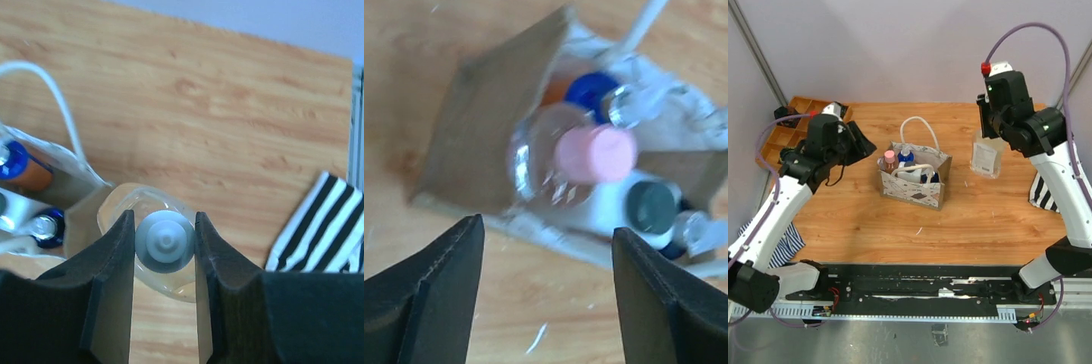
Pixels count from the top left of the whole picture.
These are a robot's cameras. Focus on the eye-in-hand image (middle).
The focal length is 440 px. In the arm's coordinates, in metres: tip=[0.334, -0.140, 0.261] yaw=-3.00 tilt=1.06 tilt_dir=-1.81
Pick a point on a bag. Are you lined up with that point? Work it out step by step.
Bag: pixel (479, 129)
Going straight down, the gripper lands at: (383, 214)
Gap right in the picture ~ 0.039 m
Gap up in the picture ~ 0.060 m
Picture right, in the arm's axes = (cos(yaw), sin(yaw)) = (cos(-3.00), sin(-3.00)) = (-0.990, -0.141)
Picture up, in the arm's axes = (-sin(yaw), cos(yaw)) = (0.141, -0.990)
Move = gap right * picture right + gap up * picture up = 0.039 * (-0.990, -0.141) + 0.060 * (0.141, -0.990) = (-0.030, -0.065) m
New position = tip + move = (0.334, -0.140) + (-0.030, -0.065) = (0.304, -0.205) m
Length of the move = sqrt((-0.030)**2 + (-0.065)**2) = 0.072 m
Lined up (within 0.02 m)? 0.072 >= 0.02, so no
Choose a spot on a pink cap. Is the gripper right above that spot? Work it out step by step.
Pink cap: pixel (595, 154)
Going straight down, the gripper lands at: (383, 214)
Gap right in the picture ~ 0.055 m
Gap up in the picture ~ 0.035 m
Picture right, in the arm's axes = (cos(yaw), sin(yaw)) = (cos(-3.00), sin(-3.00)) = (-0.990, -0.141)
Picture up, in the arm's axes = (-sin(yaw), cos(yaw)) = (0.141, -0.990)
Move = gap right * picture right + gap up * picture up = 0.055 * (-0.990, -0.141) + 0.035 * (0.141, -0.990) = (-0.050, -0.042) m
New position = tip + move = (0.334, -0.140) + (-0.050, -0.042) = (0.284, -0.182) m
Length of the move = sqrt((-0.050)**2 + (-0.042)**2) = 0.065 m
Lined up (within 0.02 m)? 0.065 >= 0.02, so no
